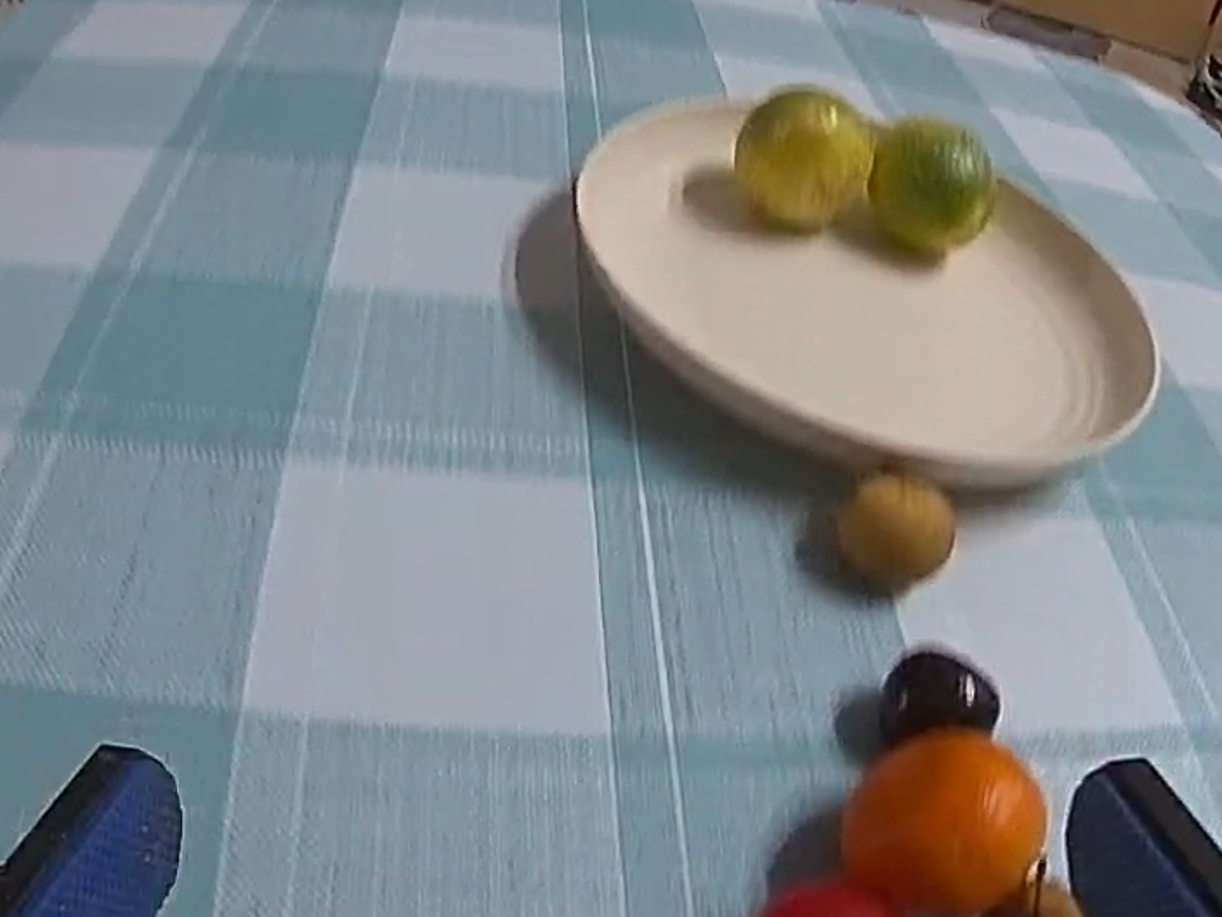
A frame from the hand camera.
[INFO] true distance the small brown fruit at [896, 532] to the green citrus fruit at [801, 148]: 16.9 centimeters
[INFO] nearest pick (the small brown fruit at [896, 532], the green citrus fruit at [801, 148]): the small brown fruit
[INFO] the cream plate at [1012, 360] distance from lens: 38.4 centimeters
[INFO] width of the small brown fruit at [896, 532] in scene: 3.2 centimeters
